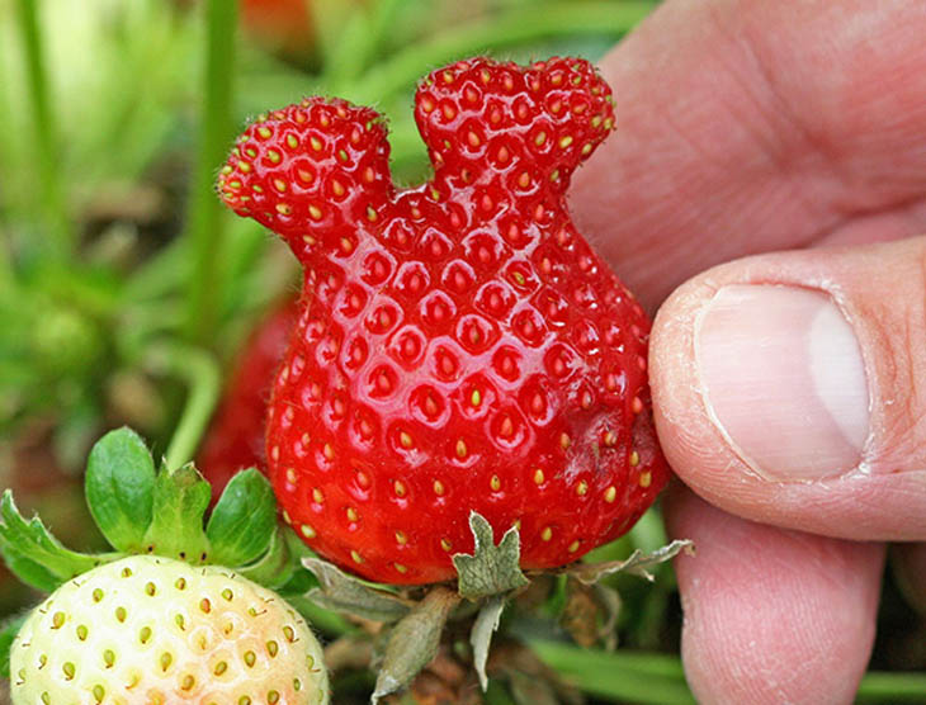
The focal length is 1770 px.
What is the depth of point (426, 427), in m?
0.150
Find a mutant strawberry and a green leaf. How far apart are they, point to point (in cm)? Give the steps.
Mutant strawberry: at (450, 329), depth ≈ 15.1 cm
Green leaf: at (121, 488), depth ≈ 15.6 cm
Offset in the image plane ≈ 3.2 cm
Depth offset = 15.6 − 15.1 = 0.5 cm
Total distance = √(offset in the image plane² + depth offset²) = √(3.2² + 0.5²) = 3.2 cm
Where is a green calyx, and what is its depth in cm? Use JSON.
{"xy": [471, 604], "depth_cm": 16.1}
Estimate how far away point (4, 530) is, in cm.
15.2
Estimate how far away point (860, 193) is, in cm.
19.6
